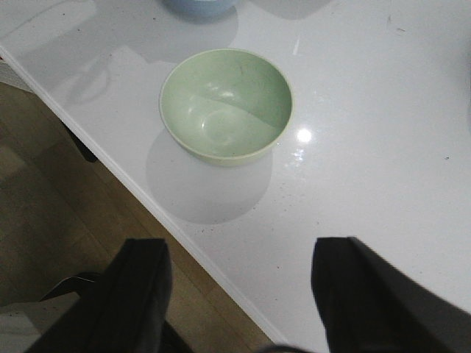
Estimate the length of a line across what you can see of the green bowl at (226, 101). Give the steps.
Real size ≈ 12.4 cm
Edge pixels: (174, 69), (275, 139)
Apparent size = √((275 - 174)² + (139 - 69)²) = 123 px
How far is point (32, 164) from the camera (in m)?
1.14
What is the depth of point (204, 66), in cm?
38.6
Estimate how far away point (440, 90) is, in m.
0.45
